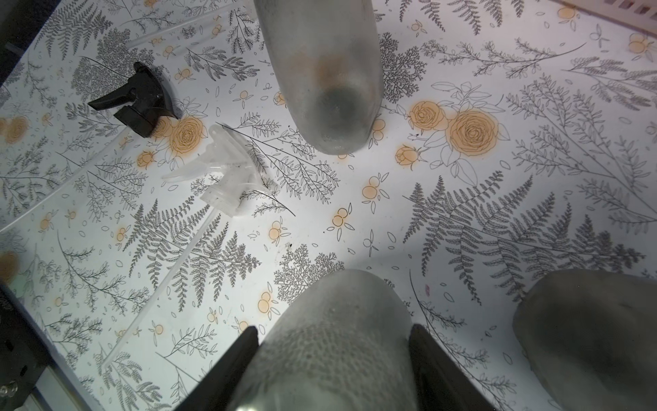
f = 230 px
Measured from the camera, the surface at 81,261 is 0.25 m away.
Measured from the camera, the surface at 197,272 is 0.22 m away.
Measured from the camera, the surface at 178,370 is 0.21 m away.
